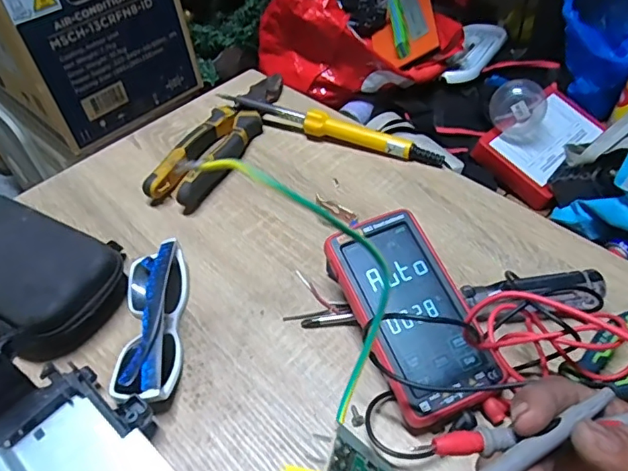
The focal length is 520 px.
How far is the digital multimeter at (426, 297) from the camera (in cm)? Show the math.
Edges: (363, 221), (463, 410)
True span parallel to the image plane ≈ 15.4 cm
Span in the image = sqrt((463 - 363)^2 + (410 - 221)^2) = 214 px
Depth = focal length * true span / span in the image = 520 * 15.4 / 214 = 37.4 cm
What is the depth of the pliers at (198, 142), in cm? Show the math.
Edges: (275, 74), (158, 203)
True span parallel to the image plane ≈ 19.2 cm
Span in the image = sqrt((275 - 158)^2 + (203 - 74)^2) = 174 px
Depth = focal length * true span / span in the image = 520 * 19.2 / 174 = 57.4 cm
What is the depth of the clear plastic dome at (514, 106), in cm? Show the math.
Edges: (518, 79), (518, 141)
True span parallel to the image plane ≈ 11.3 cm
Span in the image = 141 - 79 = 62 px
Depth = focal length * true span / span in the image = 520 * 11.3 / 62 = 94.8 cm
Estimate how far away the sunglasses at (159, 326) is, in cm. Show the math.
Edges: (175, 238), (147, 402)
True span parallel to the image plane ≈ 13.1 cm
Span in the image = sqrt((175 - 147)^2 + (402 - 238)^2) = 166 px
Depth = focal length * true span / span in the image = 520 * 13.1 / 166 = 41.0 cm
